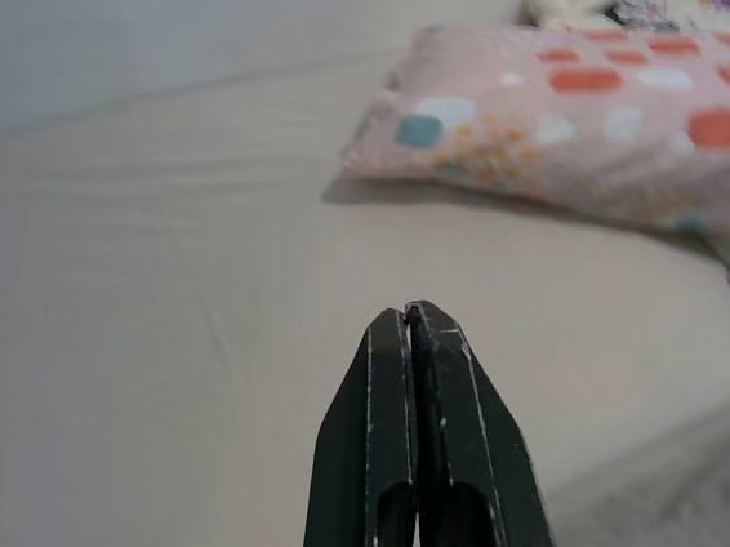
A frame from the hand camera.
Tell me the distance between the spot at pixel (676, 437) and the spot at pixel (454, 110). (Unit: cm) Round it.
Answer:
39 cm
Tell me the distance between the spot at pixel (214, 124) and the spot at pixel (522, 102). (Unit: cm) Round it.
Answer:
47 cm
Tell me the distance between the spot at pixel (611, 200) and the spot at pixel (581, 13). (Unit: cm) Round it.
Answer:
66 cm
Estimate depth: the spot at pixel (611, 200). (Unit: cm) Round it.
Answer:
57 cm
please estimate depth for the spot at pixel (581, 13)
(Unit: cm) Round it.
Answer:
103 cm
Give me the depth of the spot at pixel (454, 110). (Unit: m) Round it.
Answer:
0.58 m
